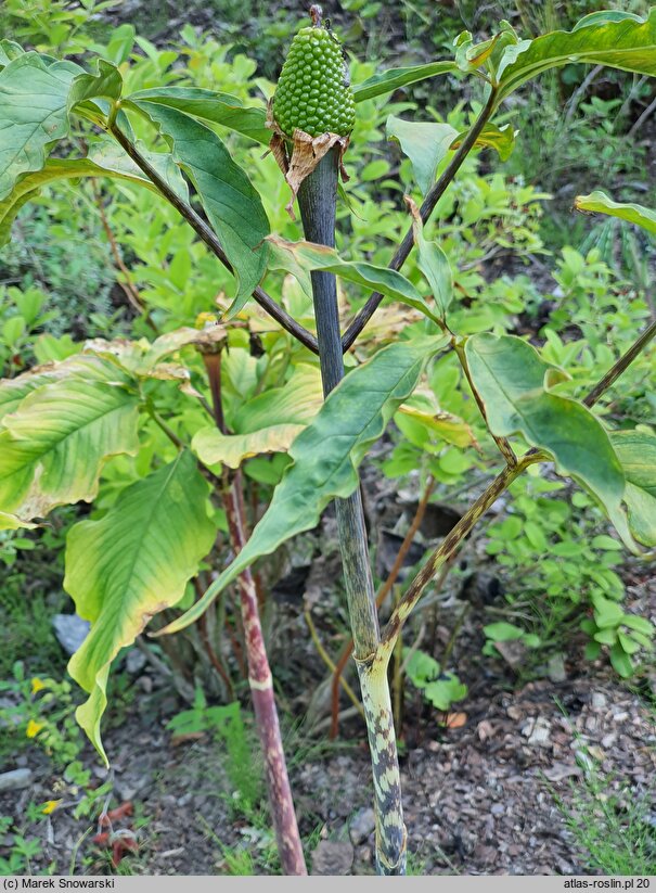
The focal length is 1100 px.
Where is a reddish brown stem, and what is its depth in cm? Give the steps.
Location: (259, 660)
Edge pixels: (207, 356), (294, 872)
Span in pixels = √((294 − 207)² + (872 − 356)²) = 523 px
True span ≈ 33.3 cm
Distance = focal length × true span / span in pixels = 1100 × 33.3 / 523 = 70.0 cm
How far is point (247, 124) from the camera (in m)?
0.498
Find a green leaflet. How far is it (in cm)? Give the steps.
Location: (133, 571)
Edge pixels: (77, 718), (185, 451)
Span in pixels = √((185 − 77)² + (718 − 451)²) = 288 px
True span ≈ 16.5 cm
Distance = focal length × true span / span in pixels = 1100 × 16.5 / 288 = 63.0 cm
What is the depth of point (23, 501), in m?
0.619
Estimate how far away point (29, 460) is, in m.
0.629
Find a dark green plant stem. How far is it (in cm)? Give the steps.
Location: (358, 535)
Edge pixels: (325, 155), (396, 871)
Span in pixels = √((396 − 325)² + (871 − 155)²) = 720 px
True span ≈ 34.5 cm
Distance = focal length × true span / span in pixels = 1100 × 34.5 / 720 = 52.7 cm
